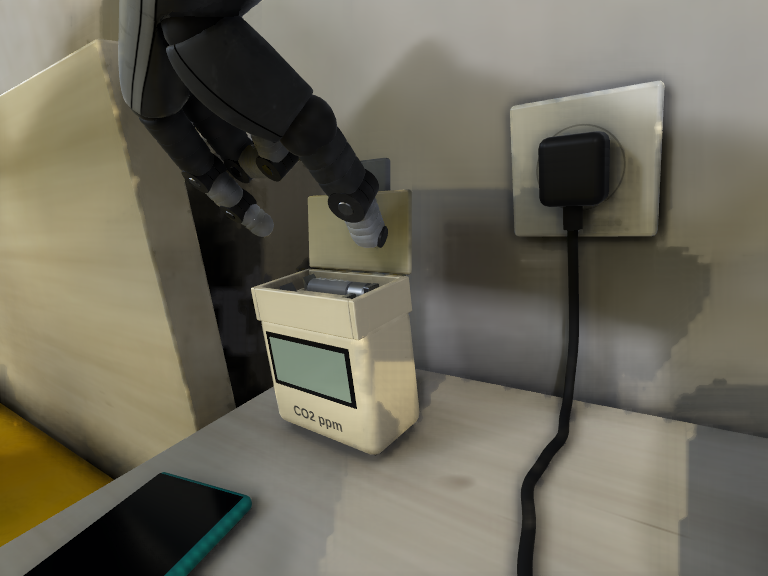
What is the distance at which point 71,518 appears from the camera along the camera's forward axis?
0.812 feet

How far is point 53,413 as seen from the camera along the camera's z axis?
598 millimetres

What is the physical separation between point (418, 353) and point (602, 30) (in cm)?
26.4

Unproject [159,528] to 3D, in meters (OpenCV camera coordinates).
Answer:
(-0.109, 0.117, 0.220)

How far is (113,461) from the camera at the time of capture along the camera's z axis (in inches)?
20.09

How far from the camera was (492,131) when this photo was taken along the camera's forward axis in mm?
305

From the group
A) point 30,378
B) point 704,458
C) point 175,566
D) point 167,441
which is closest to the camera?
point 175,566

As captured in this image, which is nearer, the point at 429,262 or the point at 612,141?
the point at 612,141

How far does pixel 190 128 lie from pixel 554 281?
240 millimetres

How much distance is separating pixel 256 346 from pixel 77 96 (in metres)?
0.305

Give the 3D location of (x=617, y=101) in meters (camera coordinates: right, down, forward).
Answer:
(0.130, -0.104, 0.252)

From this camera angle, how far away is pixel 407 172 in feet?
1.156

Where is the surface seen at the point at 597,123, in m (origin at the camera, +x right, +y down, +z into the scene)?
(0.123, -0.095, 0.260)

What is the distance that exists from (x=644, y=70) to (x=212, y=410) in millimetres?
383

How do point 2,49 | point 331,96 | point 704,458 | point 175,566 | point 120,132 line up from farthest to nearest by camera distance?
point 2,49 → point 331,96 → point 120,132 → point 704,458 → point 175,566

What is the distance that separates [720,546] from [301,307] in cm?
22.1

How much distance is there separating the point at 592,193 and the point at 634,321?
0.307 ft

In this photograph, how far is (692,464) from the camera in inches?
9.17

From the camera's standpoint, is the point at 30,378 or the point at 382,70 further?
the point at 30,378

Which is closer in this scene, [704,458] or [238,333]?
[704,458]

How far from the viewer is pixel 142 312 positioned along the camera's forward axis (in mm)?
362

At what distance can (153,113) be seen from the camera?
0.590ft

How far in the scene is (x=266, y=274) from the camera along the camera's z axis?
48.9 centimetres
